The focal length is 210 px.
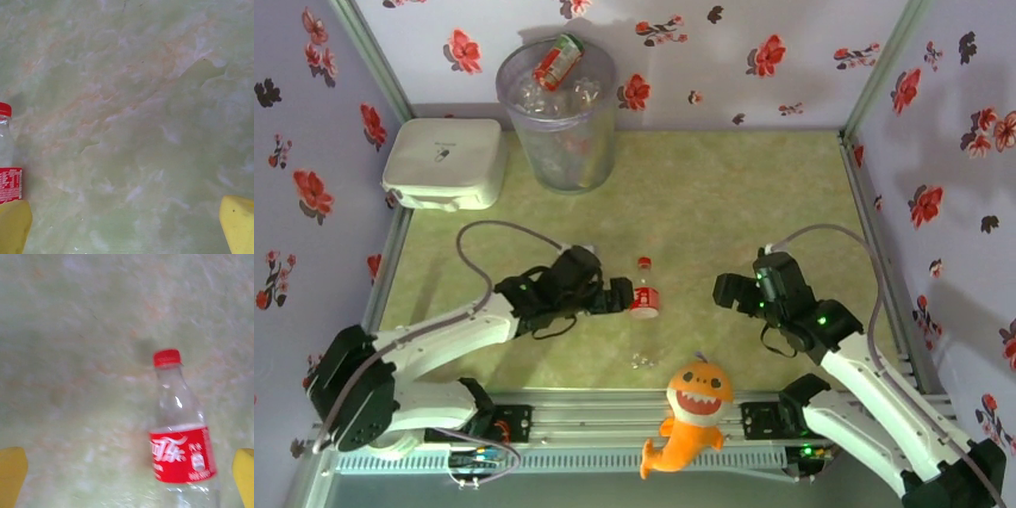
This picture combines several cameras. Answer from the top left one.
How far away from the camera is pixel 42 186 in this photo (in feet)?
0.833

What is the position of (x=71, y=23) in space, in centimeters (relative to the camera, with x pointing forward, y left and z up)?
(29.5, 8.0, 15.0)

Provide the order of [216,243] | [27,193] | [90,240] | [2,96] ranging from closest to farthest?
[216,243], [90,240], [27,193], [2,96]

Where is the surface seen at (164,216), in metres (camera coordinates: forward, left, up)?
(0.206, -0.037, -0.090)

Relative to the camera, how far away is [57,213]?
24.0cm

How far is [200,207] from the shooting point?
19.8 cm

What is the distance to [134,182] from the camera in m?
0.221

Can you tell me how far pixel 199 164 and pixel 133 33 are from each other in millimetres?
177

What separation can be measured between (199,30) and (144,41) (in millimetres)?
64

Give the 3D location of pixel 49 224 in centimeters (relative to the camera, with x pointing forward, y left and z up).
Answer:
(24.1, 9.3, -11.6)

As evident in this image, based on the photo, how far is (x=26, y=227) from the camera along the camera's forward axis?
0.101m

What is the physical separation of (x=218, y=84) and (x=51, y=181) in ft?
0.730

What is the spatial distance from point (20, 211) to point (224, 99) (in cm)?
20.2

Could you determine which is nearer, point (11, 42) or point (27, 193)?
point (27, 193)

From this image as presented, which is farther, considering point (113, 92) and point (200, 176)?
point (113, 92)

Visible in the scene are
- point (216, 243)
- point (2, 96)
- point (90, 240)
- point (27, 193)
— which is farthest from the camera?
point (2, 96)

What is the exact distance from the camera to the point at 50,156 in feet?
0.850

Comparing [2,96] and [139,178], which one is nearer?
[139,178]

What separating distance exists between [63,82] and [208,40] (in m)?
0.186

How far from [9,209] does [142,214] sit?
150mm

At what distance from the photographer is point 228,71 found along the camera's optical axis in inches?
8.51

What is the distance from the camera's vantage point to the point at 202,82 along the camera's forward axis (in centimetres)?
22.2

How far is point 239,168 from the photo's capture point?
0.639 feet
